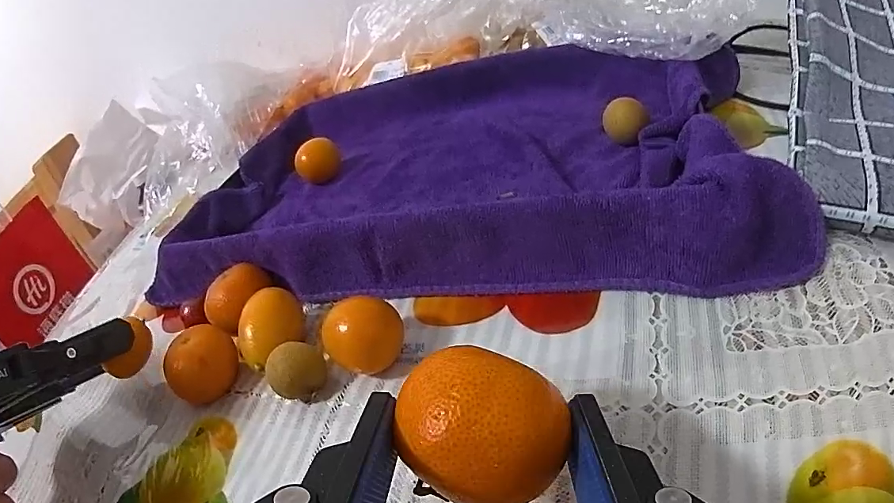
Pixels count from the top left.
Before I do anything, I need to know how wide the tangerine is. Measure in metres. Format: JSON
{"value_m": 0.041}
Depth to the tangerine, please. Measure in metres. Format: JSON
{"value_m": 0.099}
